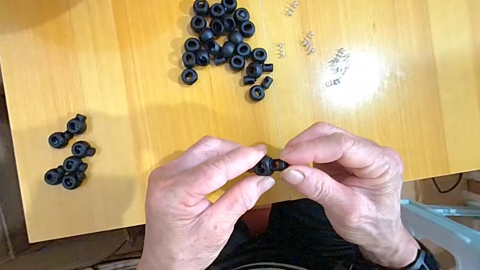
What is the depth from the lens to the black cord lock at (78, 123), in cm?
26.3
